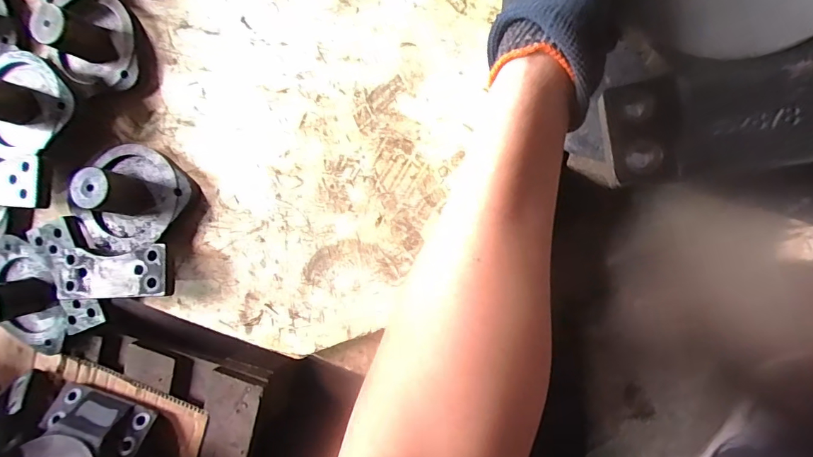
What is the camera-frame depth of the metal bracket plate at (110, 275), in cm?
50.4
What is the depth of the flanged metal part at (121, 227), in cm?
52.2
